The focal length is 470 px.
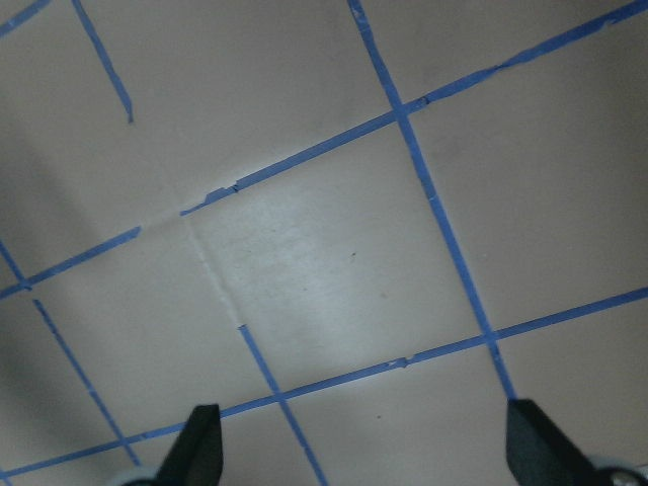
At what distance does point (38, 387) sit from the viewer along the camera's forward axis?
62.5 centimetres

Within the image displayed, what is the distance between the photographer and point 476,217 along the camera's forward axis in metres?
0.444

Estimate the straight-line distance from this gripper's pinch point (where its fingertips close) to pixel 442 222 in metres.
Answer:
0.318

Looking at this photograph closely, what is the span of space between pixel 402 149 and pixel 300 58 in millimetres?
125

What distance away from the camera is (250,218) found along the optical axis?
0.488 meters

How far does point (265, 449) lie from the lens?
583 mm

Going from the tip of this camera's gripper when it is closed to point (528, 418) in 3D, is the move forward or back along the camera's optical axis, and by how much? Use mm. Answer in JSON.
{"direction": "back", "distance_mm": 30}

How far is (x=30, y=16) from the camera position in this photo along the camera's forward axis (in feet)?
1.528

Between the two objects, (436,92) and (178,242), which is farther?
(178,242)

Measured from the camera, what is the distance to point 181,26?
440mm

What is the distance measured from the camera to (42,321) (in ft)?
1.927

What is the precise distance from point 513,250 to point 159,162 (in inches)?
14.36

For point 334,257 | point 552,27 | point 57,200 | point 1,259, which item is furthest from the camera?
point 1,259

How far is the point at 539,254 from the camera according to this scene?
0.443m

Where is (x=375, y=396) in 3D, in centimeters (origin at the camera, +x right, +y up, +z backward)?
(5.5, -17.2, -52.8)

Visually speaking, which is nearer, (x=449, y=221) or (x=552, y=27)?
(x=552, y=27)

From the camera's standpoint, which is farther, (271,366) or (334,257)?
(271,366)

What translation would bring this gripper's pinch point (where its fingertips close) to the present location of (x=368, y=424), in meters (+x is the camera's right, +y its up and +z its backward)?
(0.036, -0.152, -0.382)

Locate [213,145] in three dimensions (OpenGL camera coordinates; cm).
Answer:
(-11.3, 9.8, -47.1)

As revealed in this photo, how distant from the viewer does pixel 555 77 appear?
39.4 cm

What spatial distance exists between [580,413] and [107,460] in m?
0.597

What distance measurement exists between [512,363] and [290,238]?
26.3cm

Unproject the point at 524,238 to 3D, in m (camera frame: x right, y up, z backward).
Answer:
(0.186, 0.004, -0.441)

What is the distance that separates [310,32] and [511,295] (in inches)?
12.26

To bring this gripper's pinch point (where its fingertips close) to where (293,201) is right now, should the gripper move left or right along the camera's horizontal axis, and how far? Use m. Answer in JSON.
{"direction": "left", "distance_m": 0.045}

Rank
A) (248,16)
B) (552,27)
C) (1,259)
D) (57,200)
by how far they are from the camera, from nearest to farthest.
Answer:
(552,27)
(248,16)
(57,200)
(1,259)

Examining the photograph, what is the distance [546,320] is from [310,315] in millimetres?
238
